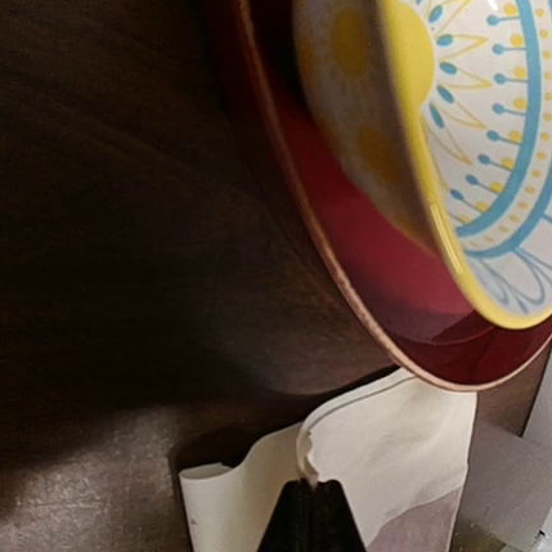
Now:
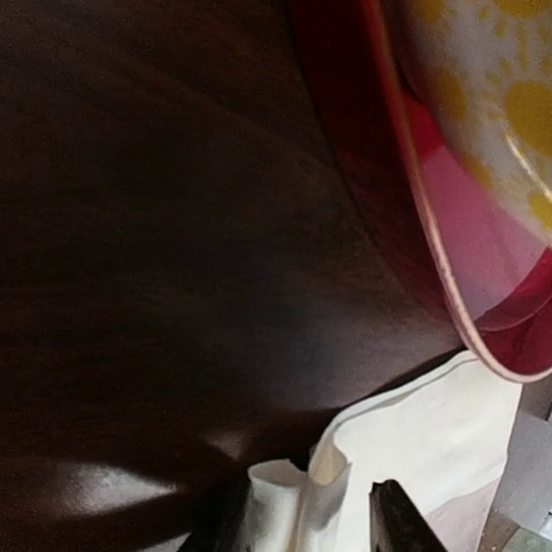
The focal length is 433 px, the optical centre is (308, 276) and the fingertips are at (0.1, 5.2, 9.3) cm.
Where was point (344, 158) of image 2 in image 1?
[265, 192]
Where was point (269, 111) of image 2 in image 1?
[201, 154]
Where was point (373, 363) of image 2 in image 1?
[313, 371]
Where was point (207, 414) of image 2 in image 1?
[158, 406]
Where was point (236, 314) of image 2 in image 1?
[179, 322]
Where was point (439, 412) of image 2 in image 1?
[389, 421]
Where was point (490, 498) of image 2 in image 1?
[454, 508]
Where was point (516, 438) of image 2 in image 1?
[486, 452]
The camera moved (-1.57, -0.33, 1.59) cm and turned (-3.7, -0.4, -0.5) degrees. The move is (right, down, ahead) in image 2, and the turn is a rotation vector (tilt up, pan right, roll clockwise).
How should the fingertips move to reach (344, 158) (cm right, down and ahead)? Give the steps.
Match in image 1: (265, 192)
Lens distortion: small
Without the rotation = (265, 192) rotated by (3.7, 0.4, 0.5) degrees = (268, 162)
Parallax in x = 268 − 344 = -76 px
Pixels from centre = 268 − 308 = -40 px
Depth = (focal length × move right − pixels from centre × move ahead) ÷ parallax = (433 × (-1.57) − (-40) × 1.59) ÷ (-76) = (-679.81 − (-63.6)) ÷ (-76) = -616.21 ÷ (-76) = 8.1 cm
Right of the camera = (x − centre x) × depth ÷ focal length = (344 − 308) × 8.1 ÷ 433 = 0.7 cm
Down from the camera = (y − centre y) × depth ÷ focal length = (158 − 276) × 8.1 ÷ 433 = -2.2 cm
Offset = (right, down, depth) − fingertips = (0.7, -2.2, 8.1) − (0.1, 5.2, 9.3) = (0.6, -7.4, -1.2) cm
Would closing now pinch that exact spot? no
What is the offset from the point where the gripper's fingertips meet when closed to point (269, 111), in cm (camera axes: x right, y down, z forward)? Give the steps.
Match in image 1: (201, 154)
Lens distortion: small
Without the rotation = (201, 154) rotated by (3.7, 0.4, 0.5) degrees = (203, 123)
Parallax in x = 203 − 269 = -66 px
Pixels from centre = 203 − 308 = -105 px
Depth = (focal length × move right − pixels from centre × move ahead) ÷ parallax = (433 × (-1.57) − (-105) × 1.59) ÷ (-66) = (-679.81 − (-166.95)) ÷ (-66) = -512.86 ÷ (-66) = 7.8 cm
Right of the camera = (x − centre x) × depth ÷ focal length = (269 − 308) × 7.8 ÷ 433 = -0.7 cm
Down from the camera = (y − centre y) × depth ÷ focal length = (111 − 276) × 7.8 ÷ 433 = -3.0 cm
Offset = (right, down, depth) − fingertips = (-0.7, -3.0, 7.8) − (0.1, 5.2, 9.3) = (-0.8, -8.2, -1.5) cm
Would closing now pinch that exact spot? no
